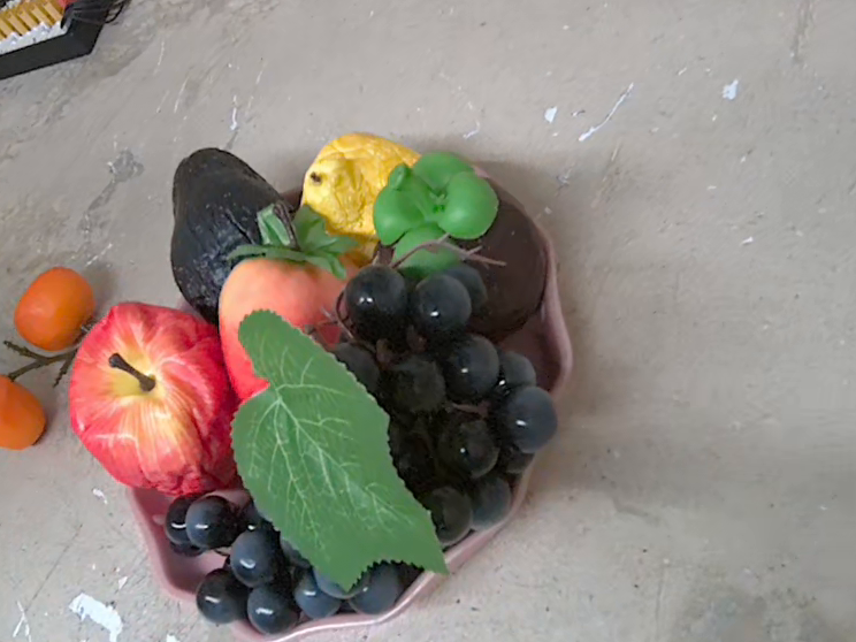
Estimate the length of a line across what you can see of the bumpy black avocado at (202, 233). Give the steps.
True size ≈ 5.1 cm
Endpoints: (173, 276), (249, 167)
Size in pixels = √((249 − 173)² + (276 − 167)²) = 133 px
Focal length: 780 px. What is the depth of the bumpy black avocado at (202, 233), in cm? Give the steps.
Depth = focal length × true size ÷ size in pixels = 780 × 5.1 ÷ 133 = 29.9 cm
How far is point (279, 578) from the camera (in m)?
0.259
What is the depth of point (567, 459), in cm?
27.3
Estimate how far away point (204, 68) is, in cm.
47.9
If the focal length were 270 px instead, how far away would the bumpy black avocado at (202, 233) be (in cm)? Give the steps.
Depth = focal length × true size ÷ size in pixels = 270 × 5.1 ÷ 133 = 10.4 cm
